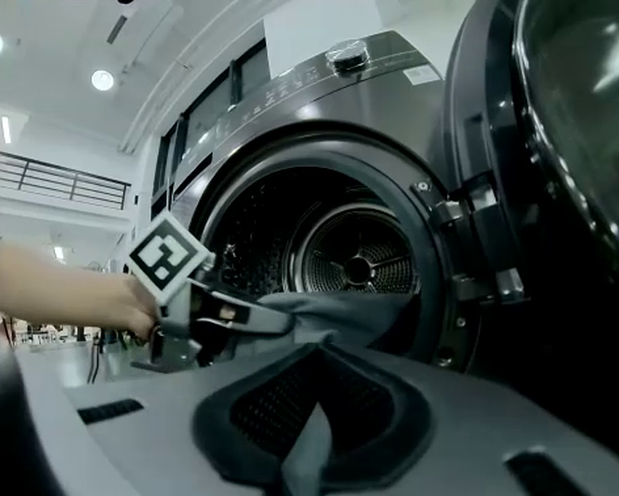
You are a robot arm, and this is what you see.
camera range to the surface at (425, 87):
18.0 centimeters
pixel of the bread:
no bread in view
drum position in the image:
(349, 259)
